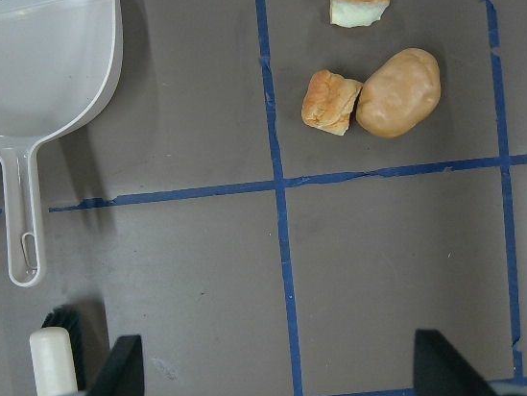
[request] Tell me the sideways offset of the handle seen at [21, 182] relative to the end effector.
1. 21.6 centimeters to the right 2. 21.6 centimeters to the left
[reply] 2
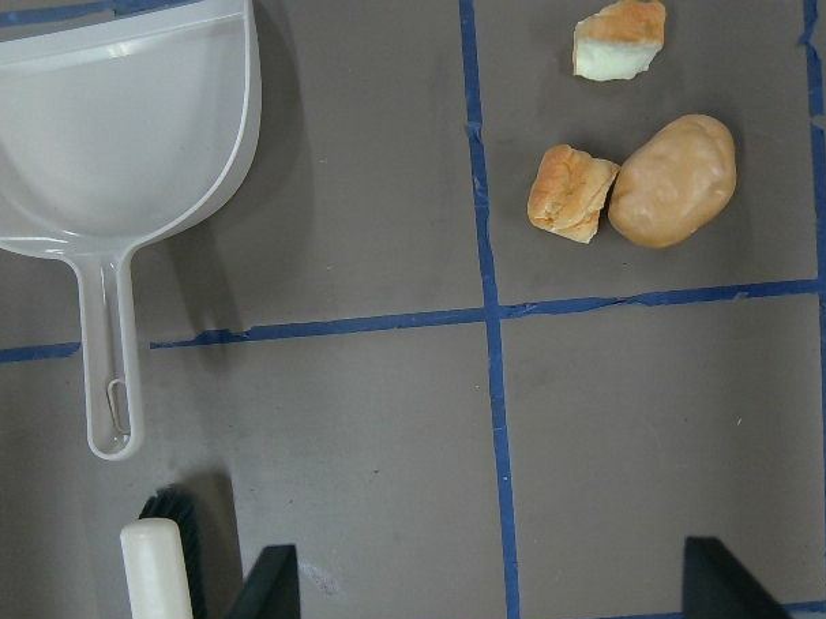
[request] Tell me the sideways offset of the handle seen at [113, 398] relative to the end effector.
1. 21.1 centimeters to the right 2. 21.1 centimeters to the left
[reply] 2
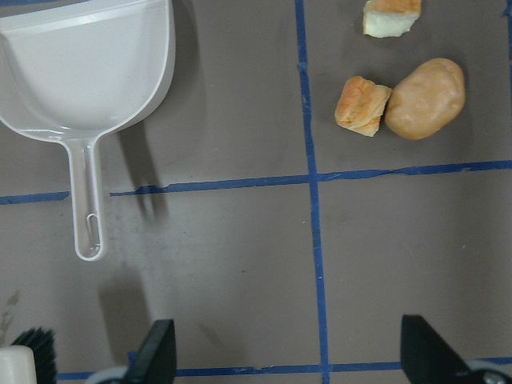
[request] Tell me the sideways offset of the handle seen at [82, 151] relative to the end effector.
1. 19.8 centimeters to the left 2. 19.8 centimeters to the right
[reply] 1
